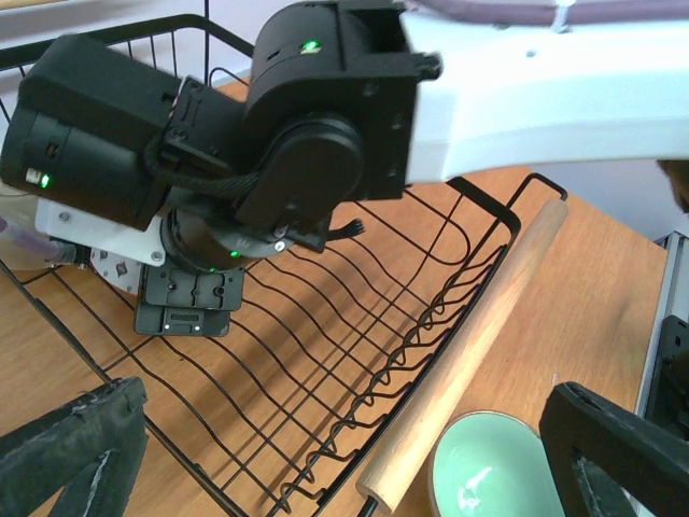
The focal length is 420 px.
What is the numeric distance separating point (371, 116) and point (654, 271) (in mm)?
645

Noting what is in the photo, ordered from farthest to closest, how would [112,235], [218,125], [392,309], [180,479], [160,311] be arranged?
[392,309], [180,479], [160,311], [112,235], [218,125]

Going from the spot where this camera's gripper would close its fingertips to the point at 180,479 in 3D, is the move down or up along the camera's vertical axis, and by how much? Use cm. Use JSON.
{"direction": "down", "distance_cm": 13.7}

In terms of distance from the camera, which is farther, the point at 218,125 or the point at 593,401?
the point at 218,125

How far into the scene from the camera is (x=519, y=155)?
17.8cm

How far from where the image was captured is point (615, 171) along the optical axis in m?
0.681

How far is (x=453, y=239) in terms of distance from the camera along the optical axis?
21.74 inches

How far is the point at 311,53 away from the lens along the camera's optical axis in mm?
149

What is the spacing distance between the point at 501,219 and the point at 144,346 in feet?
1.104

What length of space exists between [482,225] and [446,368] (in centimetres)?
42.0

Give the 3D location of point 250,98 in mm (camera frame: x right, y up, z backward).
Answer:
(-33, 57, -152)

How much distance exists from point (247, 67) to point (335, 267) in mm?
449

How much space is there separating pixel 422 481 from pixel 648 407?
28.4 centimetres

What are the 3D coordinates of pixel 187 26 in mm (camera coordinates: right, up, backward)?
(-173, 258, -471)

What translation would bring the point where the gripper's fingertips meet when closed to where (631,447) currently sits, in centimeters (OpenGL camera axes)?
(4.5, 0.4, 3.0)

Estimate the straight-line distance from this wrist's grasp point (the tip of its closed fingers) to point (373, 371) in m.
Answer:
0.323

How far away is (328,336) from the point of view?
421 millimetres

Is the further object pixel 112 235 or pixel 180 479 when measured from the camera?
pixel 180 479

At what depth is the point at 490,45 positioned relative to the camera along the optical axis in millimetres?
154

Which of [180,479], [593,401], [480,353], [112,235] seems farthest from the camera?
[180,479]

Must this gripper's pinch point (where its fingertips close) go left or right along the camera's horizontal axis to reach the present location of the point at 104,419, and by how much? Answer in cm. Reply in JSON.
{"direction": "left", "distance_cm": 4.5}

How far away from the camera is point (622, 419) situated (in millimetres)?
71

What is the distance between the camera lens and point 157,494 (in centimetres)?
30.9

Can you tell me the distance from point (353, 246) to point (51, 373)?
0.320 meters

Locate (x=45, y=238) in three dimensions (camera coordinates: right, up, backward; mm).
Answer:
(-178, 10, -252)

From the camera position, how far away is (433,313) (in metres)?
0.469

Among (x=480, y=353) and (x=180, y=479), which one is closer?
(x=480, y=353)
